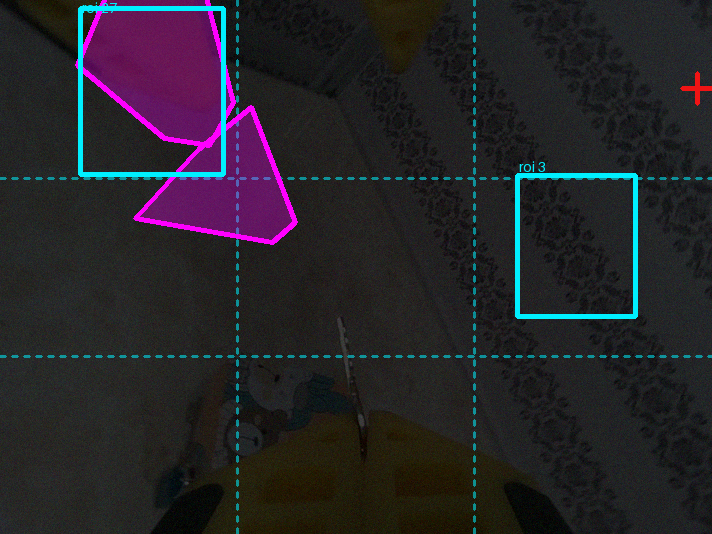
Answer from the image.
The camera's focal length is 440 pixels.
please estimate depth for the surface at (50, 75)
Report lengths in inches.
17 inches
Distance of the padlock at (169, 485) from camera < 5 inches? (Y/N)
N
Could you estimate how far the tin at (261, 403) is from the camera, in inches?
13 inches
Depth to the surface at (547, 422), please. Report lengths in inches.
23 inches
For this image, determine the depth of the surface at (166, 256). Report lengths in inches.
16 inches
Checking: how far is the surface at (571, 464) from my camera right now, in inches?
23 inches
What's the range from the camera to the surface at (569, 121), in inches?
23 inches
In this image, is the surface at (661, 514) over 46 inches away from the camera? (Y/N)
N
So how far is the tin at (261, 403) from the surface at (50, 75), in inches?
15 inches
